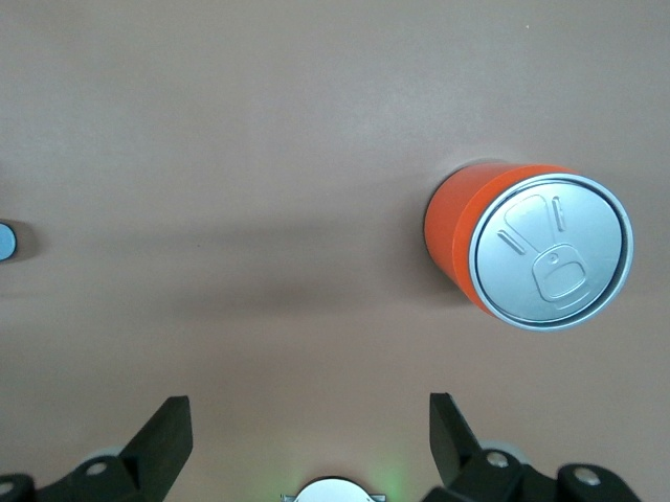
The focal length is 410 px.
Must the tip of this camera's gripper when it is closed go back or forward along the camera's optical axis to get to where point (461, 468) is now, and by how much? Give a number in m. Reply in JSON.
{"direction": "back", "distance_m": 0.050}

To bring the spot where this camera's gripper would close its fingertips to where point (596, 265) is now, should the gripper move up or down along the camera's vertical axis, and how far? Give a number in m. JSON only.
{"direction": "up", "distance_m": 0.047}

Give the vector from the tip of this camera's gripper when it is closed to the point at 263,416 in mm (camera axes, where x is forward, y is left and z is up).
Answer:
(530, 117, -223)

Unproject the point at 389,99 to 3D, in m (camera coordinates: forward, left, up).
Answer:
(0.575, -0.074, 0.218)

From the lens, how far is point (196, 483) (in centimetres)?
72.9

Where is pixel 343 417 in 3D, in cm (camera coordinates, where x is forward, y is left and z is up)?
(69.0, -1.1, -28.2)

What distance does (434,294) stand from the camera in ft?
2.09

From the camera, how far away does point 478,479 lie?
9.7 centimetres

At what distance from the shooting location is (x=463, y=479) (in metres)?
0.10

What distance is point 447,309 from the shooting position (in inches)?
25.26

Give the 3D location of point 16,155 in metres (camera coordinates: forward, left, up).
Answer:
(0.605, 0.485, 0.147)

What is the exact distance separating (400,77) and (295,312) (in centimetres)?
38.4

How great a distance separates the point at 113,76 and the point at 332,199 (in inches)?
14.19

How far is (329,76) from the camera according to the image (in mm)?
570

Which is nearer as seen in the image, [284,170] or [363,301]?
[284,170]

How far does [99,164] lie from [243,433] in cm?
49.8

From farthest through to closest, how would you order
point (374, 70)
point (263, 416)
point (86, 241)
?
point (263, 416), point (86, 241), point (374, 70)

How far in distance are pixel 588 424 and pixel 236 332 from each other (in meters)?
0.61

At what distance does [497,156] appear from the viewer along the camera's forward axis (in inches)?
23.17

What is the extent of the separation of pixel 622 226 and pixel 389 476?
1.835ft

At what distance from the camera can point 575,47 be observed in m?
0.55

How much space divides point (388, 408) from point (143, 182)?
1.756 ft

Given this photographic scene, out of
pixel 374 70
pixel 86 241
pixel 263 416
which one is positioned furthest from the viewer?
pixel 263 416

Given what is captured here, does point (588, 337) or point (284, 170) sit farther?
point (588, 337)

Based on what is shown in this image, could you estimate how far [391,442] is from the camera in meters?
0.70

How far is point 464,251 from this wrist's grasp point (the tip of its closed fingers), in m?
0.30
